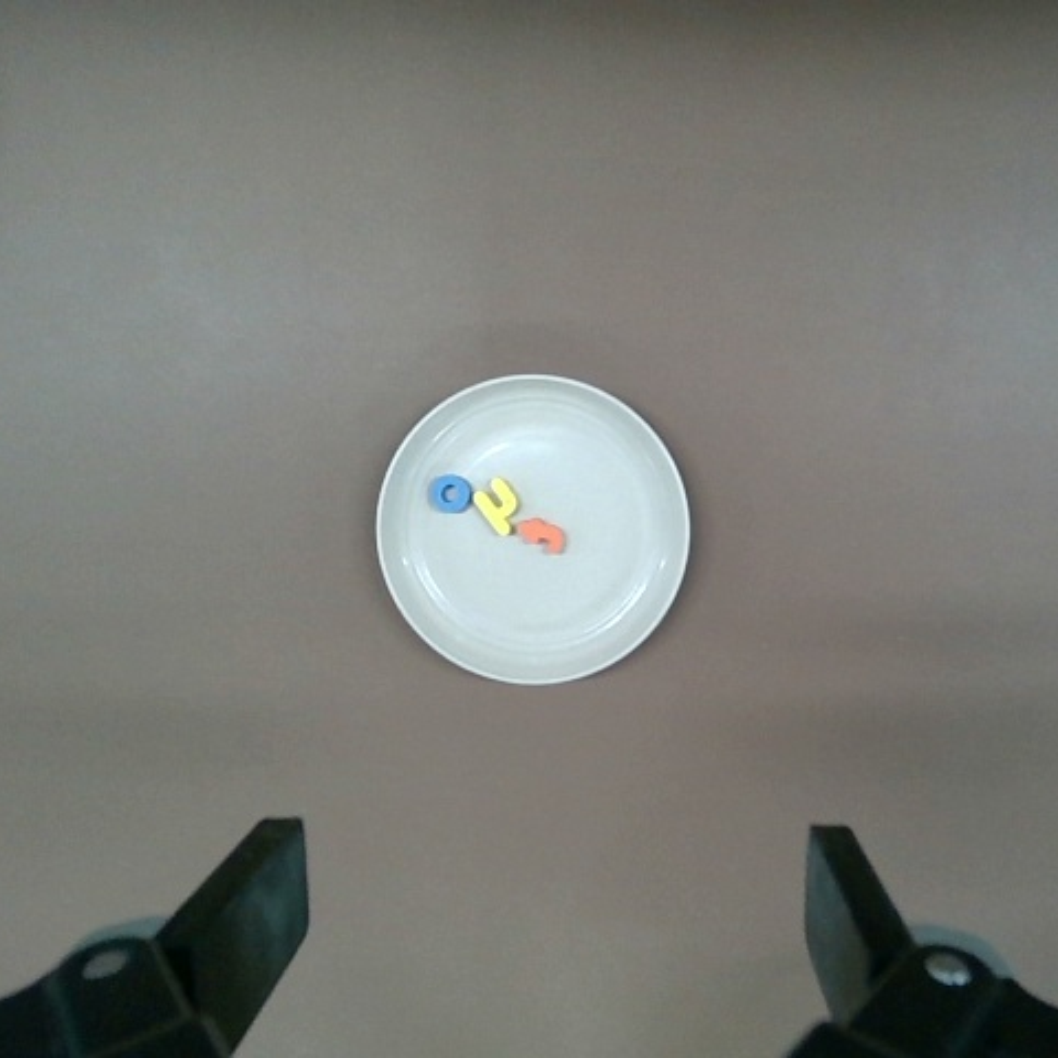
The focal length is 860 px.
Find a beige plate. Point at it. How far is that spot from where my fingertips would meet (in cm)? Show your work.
Where the fingertips would meet: at (564, 842), depth ≈ 16.4 cm
Beige plate: at (627, 620), depth ≈ 56.3 cm
Ahead = object depth - fingertip depth = 56.3 - 16.4 = 39.9 cm
Right of the fingertips ≈ 1.5 cm
Down from the fingertips ≈ -0.2 cm
Distance = √(ahead² + right² + down²) = √(39.9² + 1.5² + (-0.2)²) = 39.9 cm
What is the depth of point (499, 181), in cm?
53.9
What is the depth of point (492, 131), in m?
0.535
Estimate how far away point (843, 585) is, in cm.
57.5
